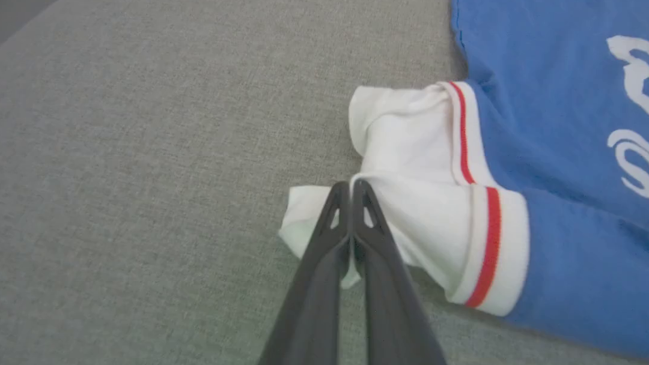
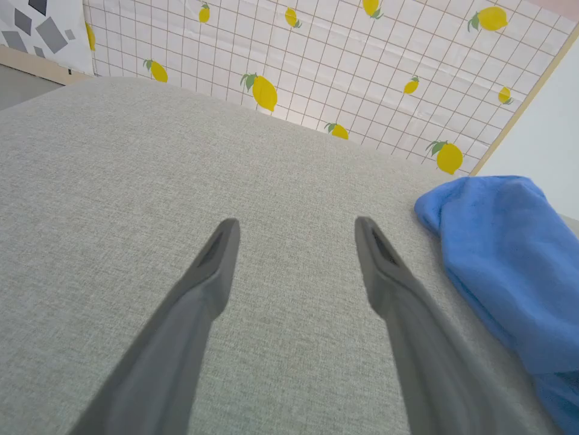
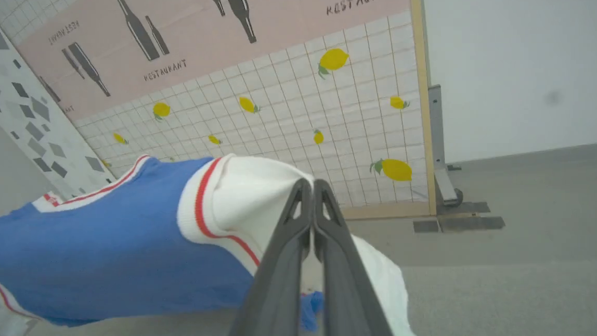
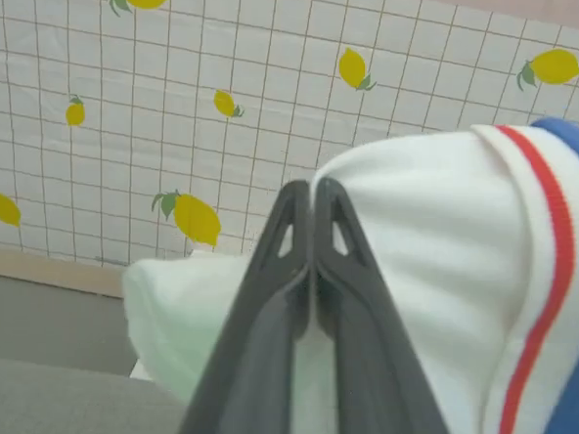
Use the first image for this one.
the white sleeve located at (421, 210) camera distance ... 10.5 cm
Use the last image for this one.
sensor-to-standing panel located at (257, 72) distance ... 67.8 cm
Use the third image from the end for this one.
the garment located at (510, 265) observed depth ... 20.4 cm
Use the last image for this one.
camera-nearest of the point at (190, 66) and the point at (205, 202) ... The point at (190, 66)
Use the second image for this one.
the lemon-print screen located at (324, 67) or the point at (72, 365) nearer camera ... The point at (72, 365)
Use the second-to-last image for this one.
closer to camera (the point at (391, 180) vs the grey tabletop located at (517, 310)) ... The grey tabletop located at (517, 310)
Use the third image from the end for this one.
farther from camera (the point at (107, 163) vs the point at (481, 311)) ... The point at (107, 163)
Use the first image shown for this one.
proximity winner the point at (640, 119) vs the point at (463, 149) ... The point at (463, 149)
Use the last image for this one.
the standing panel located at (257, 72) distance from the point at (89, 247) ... 44.1 cm
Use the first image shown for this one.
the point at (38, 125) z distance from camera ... 17.2 cm
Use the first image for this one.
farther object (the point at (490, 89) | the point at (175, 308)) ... The point at (490, 89)
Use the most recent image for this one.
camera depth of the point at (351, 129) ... 71.2 cm
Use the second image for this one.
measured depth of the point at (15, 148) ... 23.0 cm
